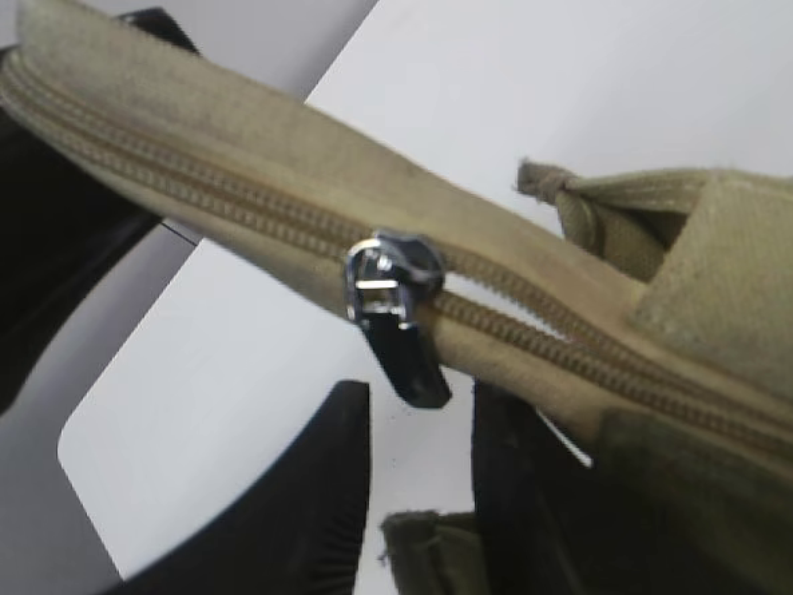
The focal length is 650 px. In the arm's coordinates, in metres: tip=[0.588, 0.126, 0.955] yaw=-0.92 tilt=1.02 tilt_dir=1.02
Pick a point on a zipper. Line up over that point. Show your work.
Zipper: pixel (155, 165)
Where the gripper would land: (655, 545)
Gap right in the image ≈ -0.010 m
Gap up in the image ≈ 0.026 m
Image right, in the arm's axes = (cos(yaw), sin(yaw)) = (cos(-0.92), sin(-0.92)) = (0.606, -0.796)
Image up, in the arm's axes = (-sin(yaw), cos(yaw)) = (0.796, 0.606)
Move = gap right × image right + gap up × image up = -0.010 × (0.606, -0.796) + 0.026 × (0.796, 0.606) = (0.015, 0.024) m
Goal = tip + move = (0.588, 0.126) + (0.015, 0.024) = (0.603, 0.150) m
Distance to move = √(0.015² + 0.024²) = 0.028 m
Lined up before the move (within 0.02 m)? 0.028 ≥ 0.02, so no
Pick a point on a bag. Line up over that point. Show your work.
Bag: pixel (693, 363)
Where the gripper would land: (655, 545)
Gap right in the image ≈ 0.049 m
Gap up in the image ≈ -0.001 m
Image right, in the arm's axes = (cos(yaw), sin(yaw)) = (cos(-0.92), sin(-0.92)) = (0.606, -0.796)
Image up, in the arm's axes = (-sin(yaw), cos(yaw)) = (0.796, 0.606)
Move = gap right × image right + gap up × image up = 0.049 × (0.606, -0.796) + (-0.001) × (0.796, 0.606) = (0.029, -0.040) m
Goal = tip + move = (0.588, 0.126) + (0.029, -0.040) = (0.617, 0.086) m
Distance to move = √(0.029² + (-0.040)²) = 0.049 m
Lined up before the move (within 0.02 m)? 0.049 ≥ 0.02, so no
